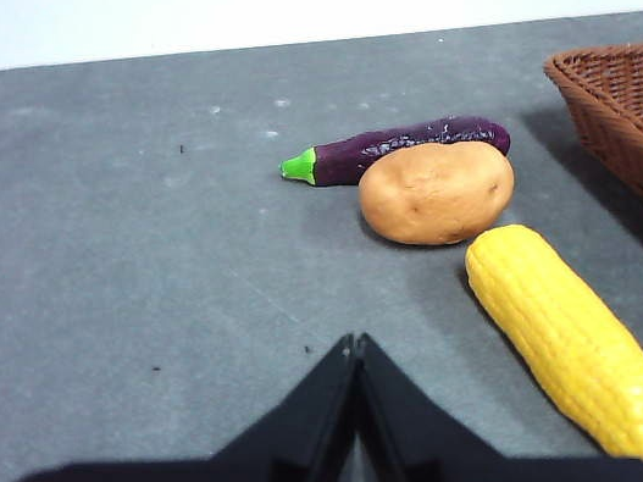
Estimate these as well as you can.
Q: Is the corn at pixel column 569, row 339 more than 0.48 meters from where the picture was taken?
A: nope
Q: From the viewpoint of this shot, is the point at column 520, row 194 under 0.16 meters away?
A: nope
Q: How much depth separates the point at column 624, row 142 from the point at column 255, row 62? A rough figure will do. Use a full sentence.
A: Measured from the camera, the point at column 255, row 62 sits behind the point at column 624, row 142 by 0.32 meters.
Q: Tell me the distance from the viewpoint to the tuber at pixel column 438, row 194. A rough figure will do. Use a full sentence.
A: The camera is separated from the tuber at pixel column 438, row 194 by 0.31 meters.
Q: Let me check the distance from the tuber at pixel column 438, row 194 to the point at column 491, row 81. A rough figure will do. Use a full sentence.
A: In the real scene, the tuber at pixel column 438, row 194 and the point at column 491, row 81 are separated by 0.32 meters, point to point.
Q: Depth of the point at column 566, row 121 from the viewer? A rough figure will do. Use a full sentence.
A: From the lens, the point at column 566, row 121 is about 0.48 meters away.
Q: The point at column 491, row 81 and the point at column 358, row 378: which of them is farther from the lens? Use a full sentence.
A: Of the point at column 491, row 81 and the point at column 358, row 378, the one sitting further away is the point at column 491, row 81.
